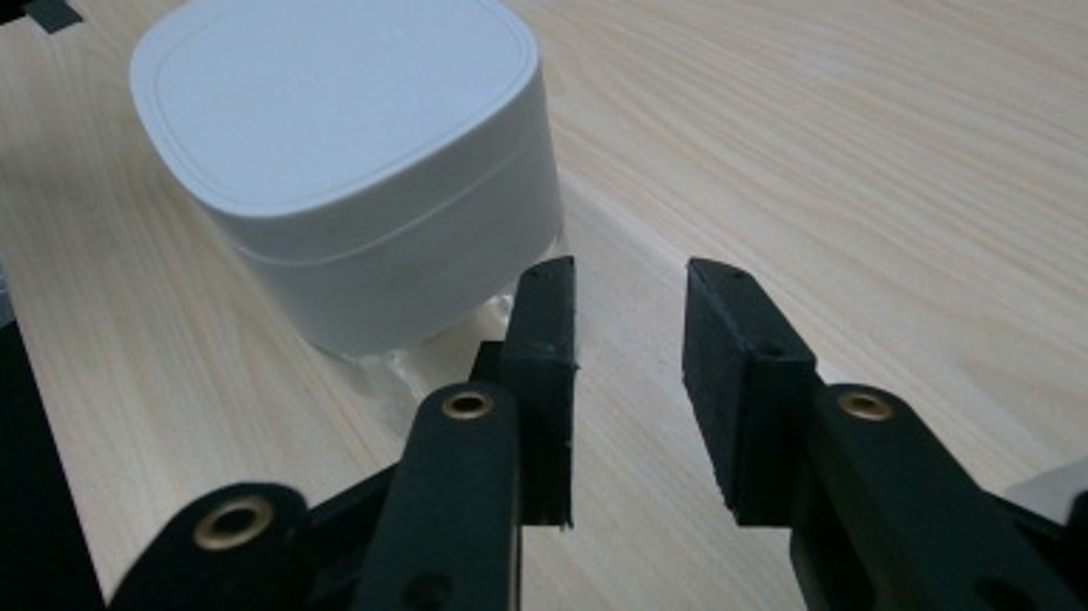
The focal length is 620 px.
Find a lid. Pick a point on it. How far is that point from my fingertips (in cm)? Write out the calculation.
Where the fingertips would meet: pixel (627, 305), depth ~ 11.2 cm
Lid: pixel (333, 63), depth ~ 12.4 cm
Ahead = object depth - fingertip depth = 12.4 - 11.2 = 1.2 cm
Right of the fingertips ~ -5.8 cm
Down from the fingertips ~ -4.8 cm
Straight-line distance = sqrt(ahead**2 + right**2 + down**2) = sqrt(1.2**2 + (-5.8)**2 + (-4.8)**2) = 7.6 cm
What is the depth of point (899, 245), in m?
0.228
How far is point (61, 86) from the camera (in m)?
0.331
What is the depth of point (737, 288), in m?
0.093
